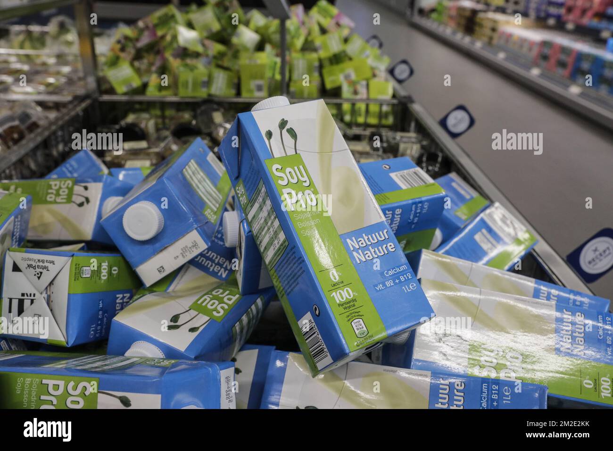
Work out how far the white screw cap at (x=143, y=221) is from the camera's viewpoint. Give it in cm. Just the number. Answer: 51.3
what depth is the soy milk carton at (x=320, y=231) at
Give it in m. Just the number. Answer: 0.444
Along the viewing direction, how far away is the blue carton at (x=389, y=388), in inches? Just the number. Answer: 17.5
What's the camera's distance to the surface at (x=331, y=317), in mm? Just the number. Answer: 419
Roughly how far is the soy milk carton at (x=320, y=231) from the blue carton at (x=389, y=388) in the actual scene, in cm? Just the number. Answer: 11.6
